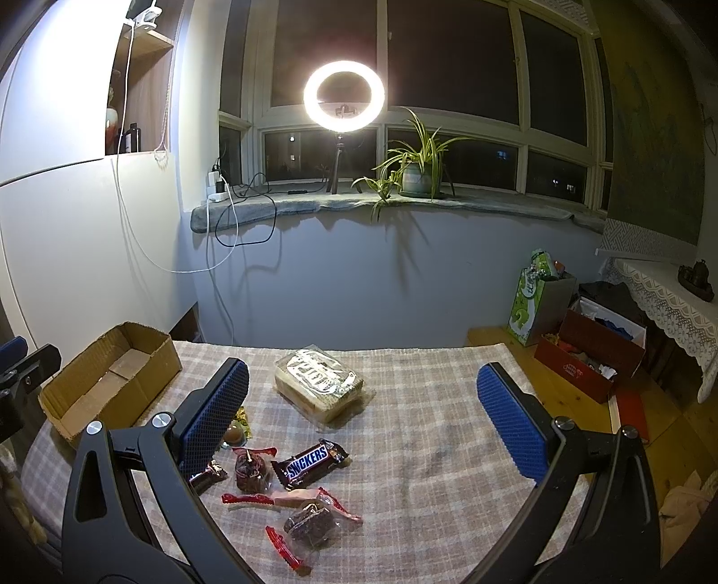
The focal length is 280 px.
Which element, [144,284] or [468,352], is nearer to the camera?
[468,352]

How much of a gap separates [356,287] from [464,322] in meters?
0.402

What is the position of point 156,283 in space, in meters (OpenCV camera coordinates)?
(-0.581, -0.002, 0.633)

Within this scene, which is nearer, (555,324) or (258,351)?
(258,351)

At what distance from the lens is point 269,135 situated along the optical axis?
134.2cm

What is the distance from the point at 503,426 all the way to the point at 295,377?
0.312 metres

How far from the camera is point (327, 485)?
0.777 ft

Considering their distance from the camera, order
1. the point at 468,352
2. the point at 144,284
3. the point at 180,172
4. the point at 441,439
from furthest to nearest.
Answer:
the point at 180,172
the point at 144,284
the point at 468,352
the point at 441,439

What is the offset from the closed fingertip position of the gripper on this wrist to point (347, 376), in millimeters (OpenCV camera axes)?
(-19, 87, 227)

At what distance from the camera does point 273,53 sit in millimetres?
1102

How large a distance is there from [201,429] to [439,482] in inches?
10.68

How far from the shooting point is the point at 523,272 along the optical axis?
82.3 centimetres

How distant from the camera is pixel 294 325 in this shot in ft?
2.979

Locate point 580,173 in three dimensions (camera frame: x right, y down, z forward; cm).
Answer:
(157.7, -79.5, 139.8)

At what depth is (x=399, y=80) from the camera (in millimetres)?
1218

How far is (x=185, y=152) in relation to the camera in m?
0.700

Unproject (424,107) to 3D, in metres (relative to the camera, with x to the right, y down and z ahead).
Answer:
(0.359, -0.986, 1.289)

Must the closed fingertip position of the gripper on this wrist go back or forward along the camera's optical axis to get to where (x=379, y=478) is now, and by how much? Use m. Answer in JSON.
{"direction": "forward", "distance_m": 0.115}

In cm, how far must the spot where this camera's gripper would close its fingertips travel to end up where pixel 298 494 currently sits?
20.1

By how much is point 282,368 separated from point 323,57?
5.223 feet

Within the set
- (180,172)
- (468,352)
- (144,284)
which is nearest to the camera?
(468,352)

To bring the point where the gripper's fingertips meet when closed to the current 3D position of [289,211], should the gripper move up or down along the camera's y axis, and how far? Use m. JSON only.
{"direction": "up", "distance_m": 0.244}

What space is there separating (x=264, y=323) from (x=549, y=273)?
0.964 metres

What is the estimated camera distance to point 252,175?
1.374 metres

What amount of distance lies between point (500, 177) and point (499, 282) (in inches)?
37.99

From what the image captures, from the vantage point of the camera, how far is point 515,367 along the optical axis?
392 mm

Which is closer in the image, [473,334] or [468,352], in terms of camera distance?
[468,352]
